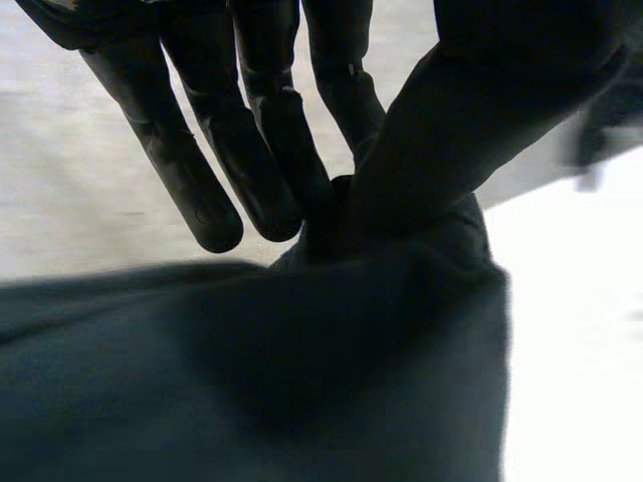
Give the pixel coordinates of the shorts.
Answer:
[252,373]

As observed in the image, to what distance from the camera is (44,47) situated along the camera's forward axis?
602mm
